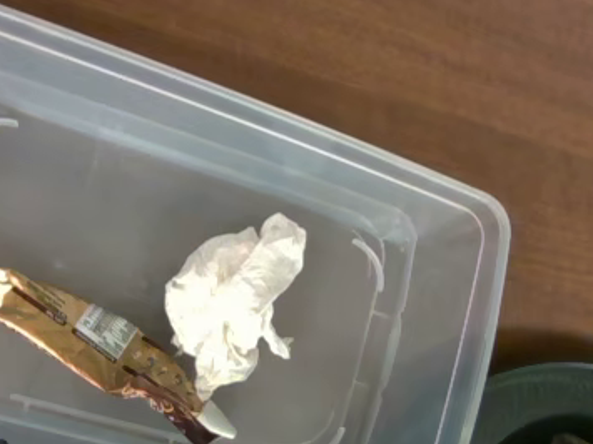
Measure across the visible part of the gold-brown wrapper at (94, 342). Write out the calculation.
Real size ≈ 3.7 cm
Edge pixels: (76, 373), (111, 314)
Apparent size = √((111 - 76)² + (373 - 314)²) = 69 px
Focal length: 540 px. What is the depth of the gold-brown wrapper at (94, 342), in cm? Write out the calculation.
Depth = focal length × real size / apparent size = 540 × 3.7 / 69 = 29.0 cm
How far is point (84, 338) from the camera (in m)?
0.296
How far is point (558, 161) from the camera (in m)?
0.408
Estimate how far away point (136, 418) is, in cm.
32.2
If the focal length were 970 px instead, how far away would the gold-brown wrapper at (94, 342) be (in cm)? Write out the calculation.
Depth = focal length × real size / apparent size = 970 × 3.7 / 69 = 52.0 cm
